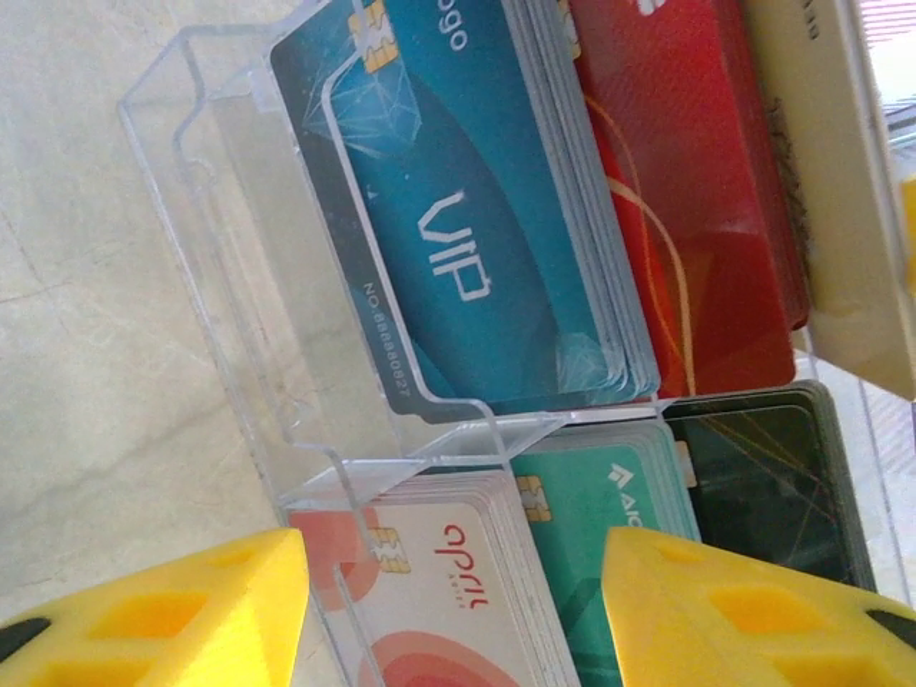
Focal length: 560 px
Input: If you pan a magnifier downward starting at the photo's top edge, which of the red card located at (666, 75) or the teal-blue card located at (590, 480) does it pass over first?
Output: The red card.
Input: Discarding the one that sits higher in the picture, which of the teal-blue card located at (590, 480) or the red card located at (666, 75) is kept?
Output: The teal-blue card.
